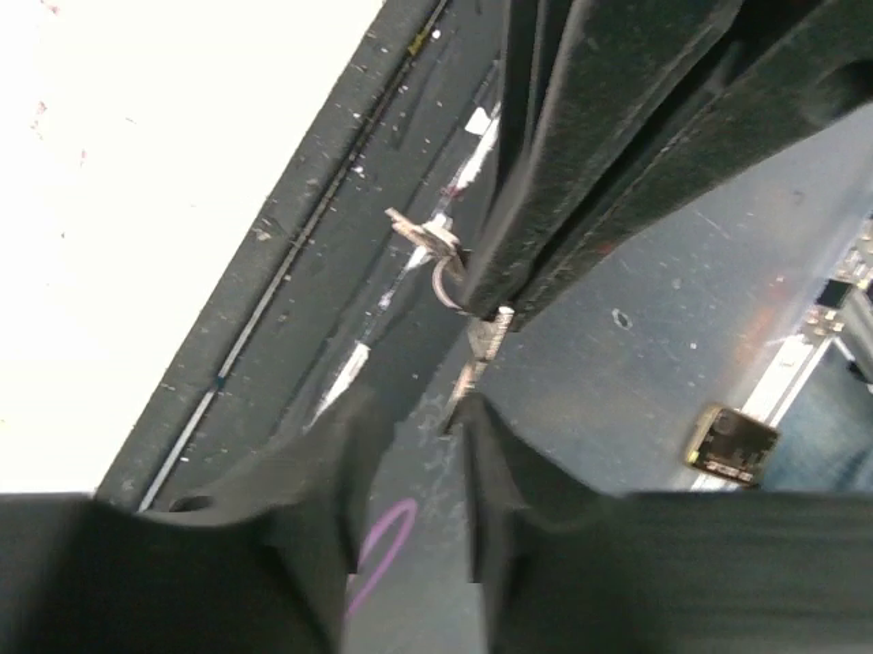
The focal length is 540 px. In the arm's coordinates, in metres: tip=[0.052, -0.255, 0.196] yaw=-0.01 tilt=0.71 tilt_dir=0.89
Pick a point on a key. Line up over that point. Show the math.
Key: at (486, 334)
Where the gripper would land: (275, 272)
Offset right in the picture ≈ 0.011 m
Offset up in the picture ≈ 0.024 m, ignoring height (the point only appears below the landing spot because of the viewpoint)
Picture right, in the arm's axes = (cos(yaw), sin(yaw)) = (cos(-0.01), sin(-0.01)) = (1.000, -0.010)
Picture up, in the arm's axes = (-sin(yaw), cos(yaw)) = (0.010, 1.000)
Move = offset right * picture right + offset up * picture up = 0.011 * (1.000, -0.010) + 0.024 * (0.010, 1.000) = (0.011, 0.024) m
Target = tip + move = (0.052, -0.255) + (0.011, 0.024) = (0.063, -0.231) m
Length of the move = sqrt(0.011^2 + 0.024^2) = 0.026 m
Lined up already (within 0.02 m)? 0.026 >= 0.02, so no
